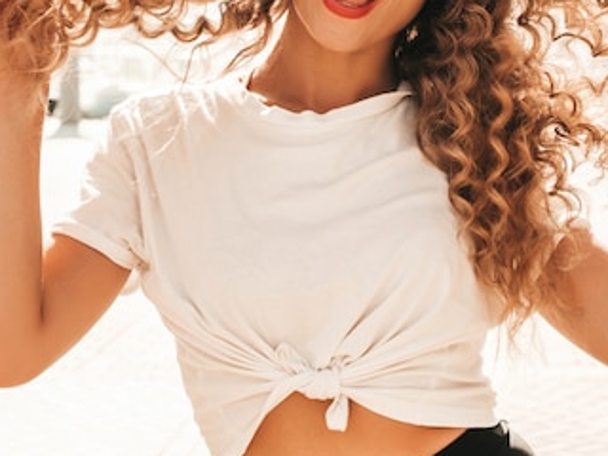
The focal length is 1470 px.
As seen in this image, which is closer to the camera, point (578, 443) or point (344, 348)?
point (344, 348)

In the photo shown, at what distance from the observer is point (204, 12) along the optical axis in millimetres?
2340

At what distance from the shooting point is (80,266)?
2.01 meters

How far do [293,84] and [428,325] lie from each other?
0.45 metres

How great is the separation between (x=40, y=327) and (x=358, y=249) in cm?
43

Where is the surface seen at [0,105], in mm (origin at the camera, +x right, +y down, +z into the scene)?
(-396, -160, 1928)

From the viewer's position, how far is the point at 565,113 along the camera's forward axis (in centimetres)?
222

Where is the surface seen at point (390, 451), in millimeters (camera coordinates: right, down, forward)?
(115, 296, 1960)

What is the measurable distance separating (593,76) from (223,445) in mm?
814

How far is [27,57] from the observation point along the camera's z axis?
1.95 metres

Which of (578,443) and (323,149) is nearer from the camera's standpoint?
(323,149)

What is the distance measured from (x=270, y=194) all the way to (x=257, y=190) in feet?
0.06

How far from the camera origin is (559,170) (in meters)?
2.16

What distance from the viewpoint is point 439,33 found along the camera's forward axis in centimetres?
220

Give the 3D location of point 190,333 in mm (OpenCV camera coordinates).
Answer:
(-154, 144, 2022)

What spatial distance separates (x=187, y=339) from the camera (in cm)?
204

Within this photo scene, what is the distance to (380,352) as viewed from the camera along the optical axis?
195 cm

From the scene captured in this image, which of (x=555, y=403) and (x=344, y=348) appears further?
(x=555, y=403)

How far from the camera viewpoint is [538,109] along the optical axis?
2198mm

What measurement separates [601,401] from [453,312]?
16.9 feet

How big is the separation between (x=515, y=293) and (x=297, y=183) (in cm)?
34
